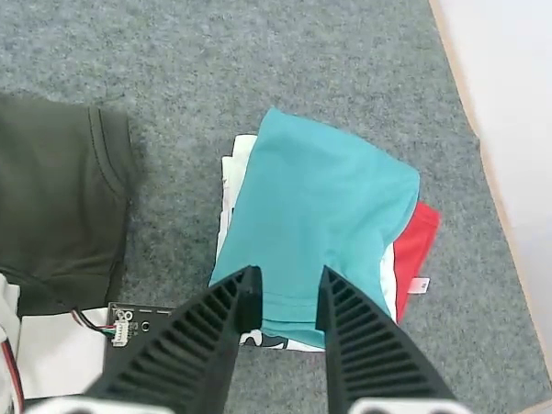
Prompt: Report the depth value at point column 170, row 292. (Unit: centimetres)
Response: It's 31 cm away.

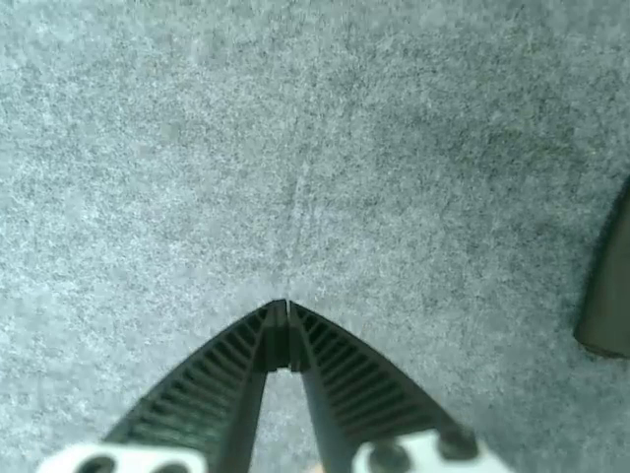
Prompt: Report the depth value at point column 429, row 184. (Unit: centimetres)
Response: It's 22 cm away.

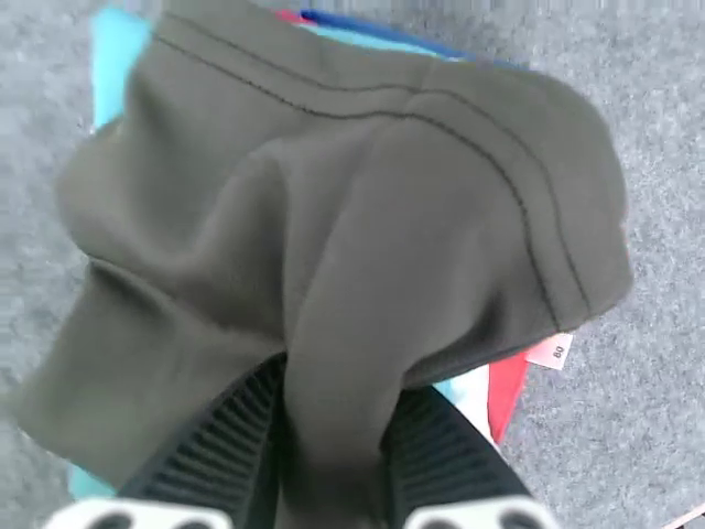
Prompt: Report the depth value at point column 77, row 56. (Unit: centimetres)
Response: It's 19 cm away.

